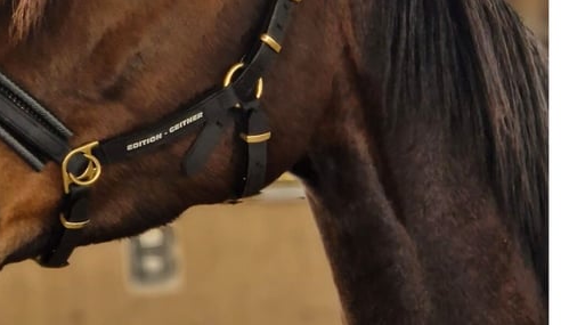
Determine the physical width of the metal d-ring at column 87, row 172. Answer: Around 0.04 meters.
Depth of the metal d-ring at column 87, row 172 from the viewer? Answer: Around 1.36 meters.
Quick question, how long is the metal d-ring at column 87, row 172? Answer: Around 0.05 meters.
